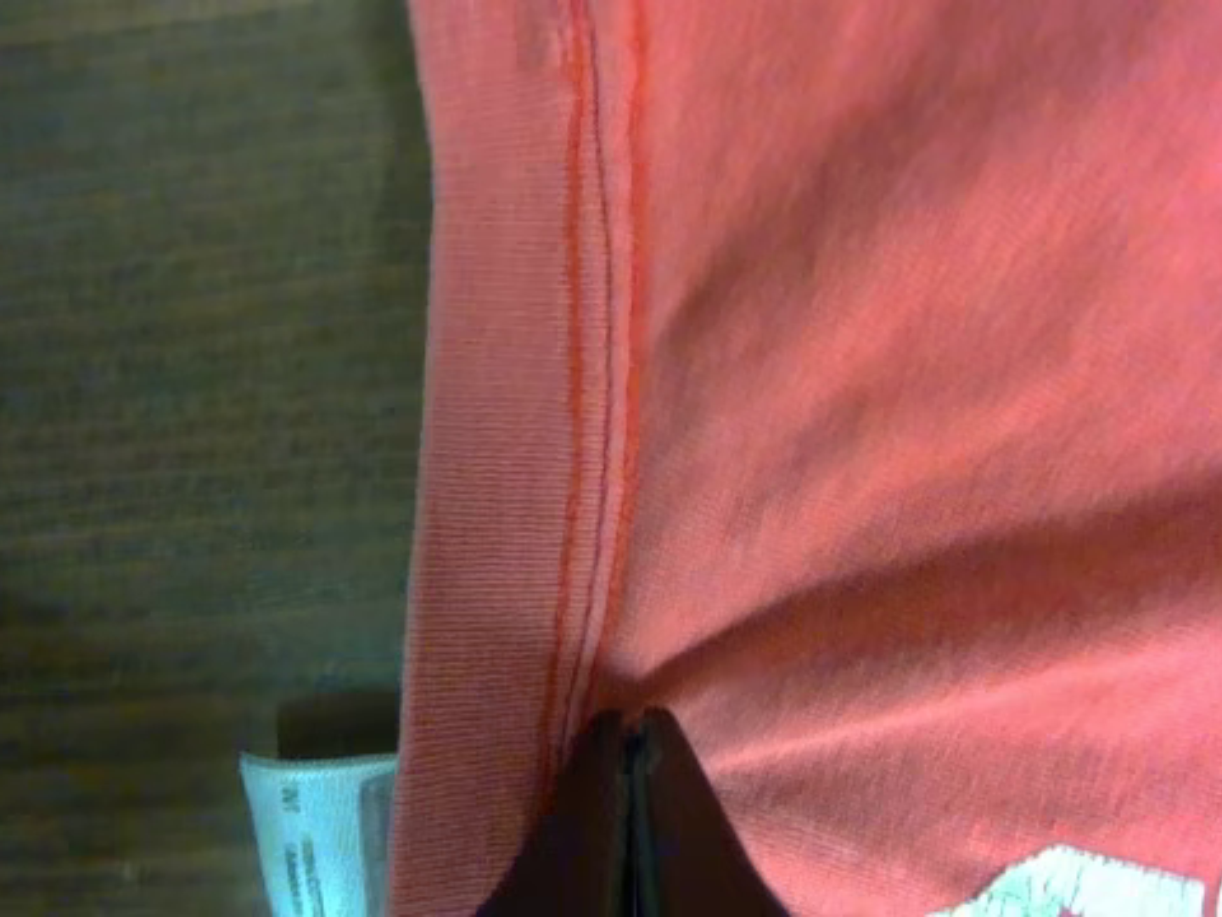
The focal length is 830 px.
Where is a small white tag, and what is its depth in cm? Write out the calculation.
Pixel: (319, 801)
Edge pixels: (255, 835), (388, 835)
Span in pixels = 388 - 255 = 133 px
Actual span ≈ 1.7 cm
Distance = focal length · actual span / span in pixels = 830 · 1.7 / 133 = 10.6 cm
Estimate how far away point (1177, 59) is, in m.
0.09
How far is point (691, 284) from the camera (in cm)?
9.8
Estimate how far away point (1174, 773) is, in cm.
10.0
